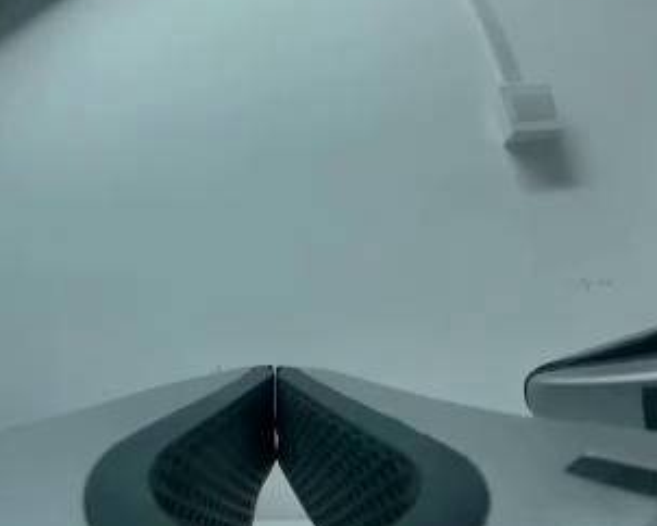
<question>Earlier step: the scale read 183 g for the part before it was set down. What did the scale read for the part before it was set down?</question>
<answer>183 g</answer>
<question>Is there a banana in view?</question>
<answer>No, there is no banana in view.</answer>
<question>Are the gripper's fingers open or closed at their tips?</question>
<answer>Closed at the tips</answer>
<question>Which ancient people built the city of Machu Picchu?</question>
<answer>The Inca built Machu Picchu.</answer>
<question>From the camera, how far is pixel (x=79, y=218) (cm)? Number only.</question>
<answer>58.4</answer>
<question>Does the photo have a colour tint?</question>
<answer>Yes, the whole picture has a dull blue-green tint.</answer>
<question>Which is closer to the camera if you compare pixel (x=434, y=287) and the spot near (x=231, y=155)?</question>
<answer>pixel (x=434, y=287)</answer>
